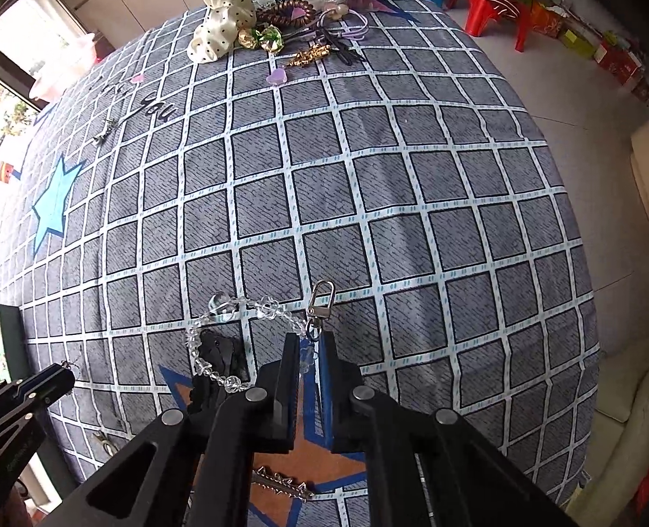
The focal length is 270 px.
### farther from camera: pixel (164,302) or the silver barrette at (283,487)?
Pixel (164,302)

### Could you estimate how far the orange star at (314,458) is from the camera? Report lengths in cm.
13.4 cm

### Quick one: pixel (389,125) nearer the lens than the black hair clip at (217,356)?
No

